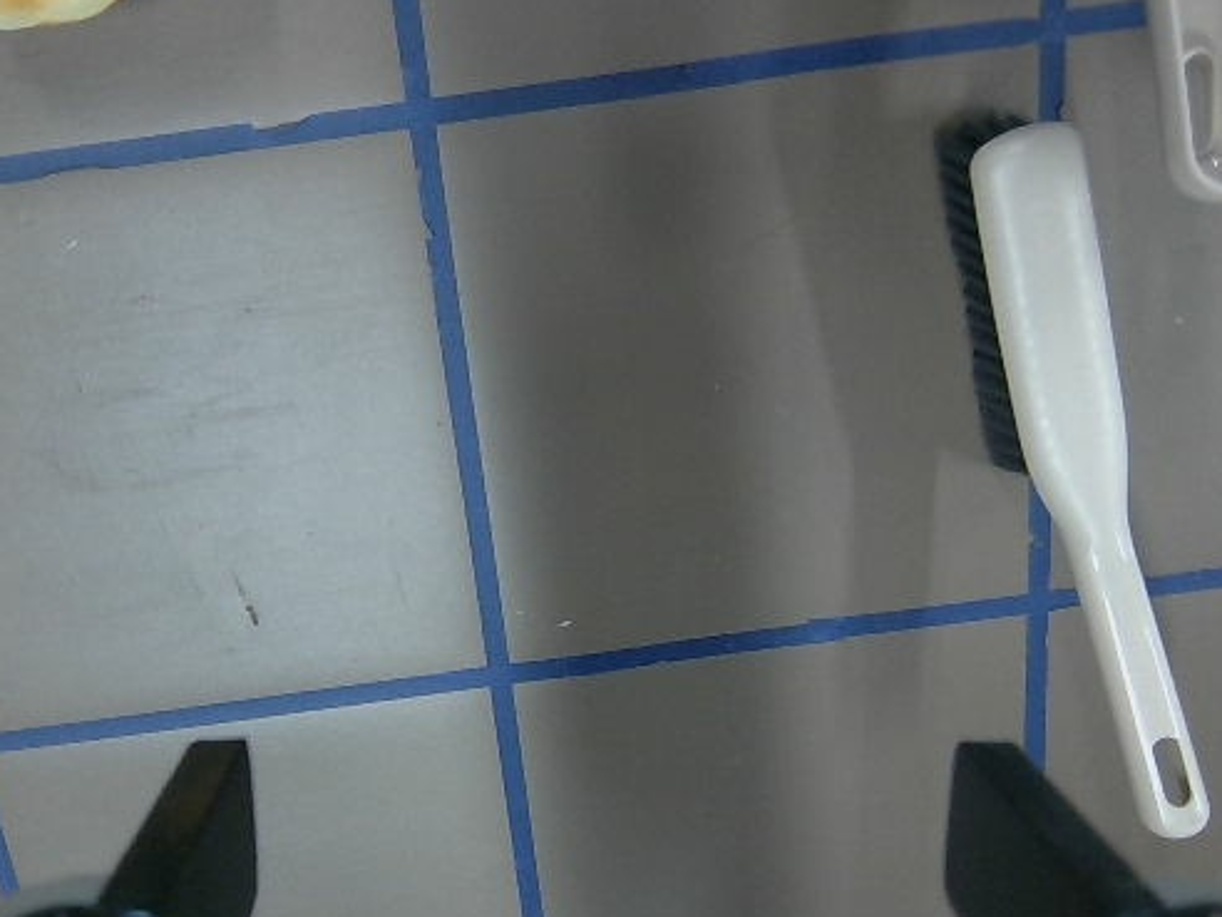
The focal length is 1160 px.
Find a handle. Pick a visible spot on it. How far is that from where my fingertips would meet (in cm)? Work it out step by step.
Where the fingertips would meet: at (601, 770), depth: about 15.9 cm
Handle: at (1156, 741), depth: about 44.3 cm
Forward = object depth - fingertip depth = 44.3 - 15.9 = 28.4 cm
Right of the fingertips: about 23.2 cm
Down from the fingertips: about 5.8 cm
Total distance = sqrt(forward^2 + right^2 + down^2) = sqrt(28.4^2 + 23.2^2 + 5.8^2) = 37.1 cm
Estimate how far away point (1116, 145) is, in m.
0.452
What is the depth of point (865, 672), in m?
0.518
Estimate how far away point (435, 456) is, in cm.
48.0
